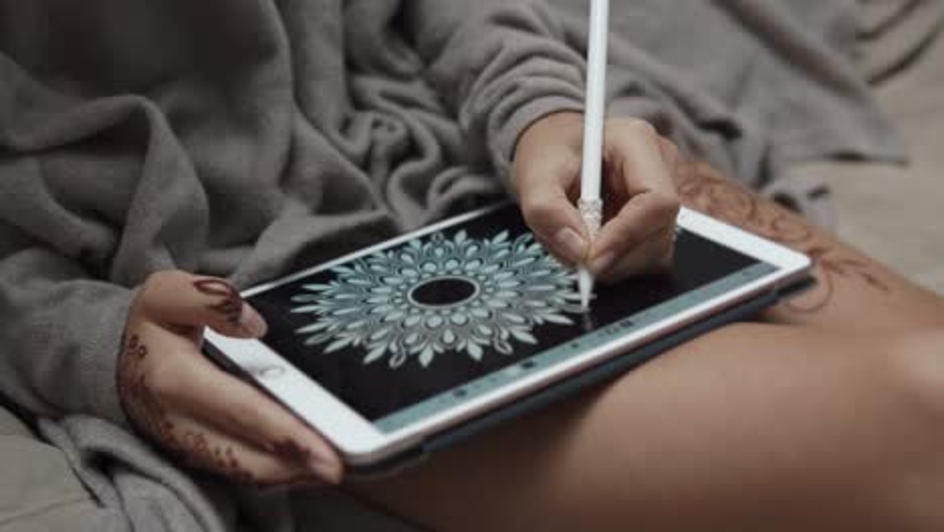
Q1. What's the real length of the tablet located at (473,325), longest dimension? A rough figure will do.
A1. 230 mm

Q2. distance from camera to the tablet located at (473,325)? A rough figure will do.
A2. 733 mm

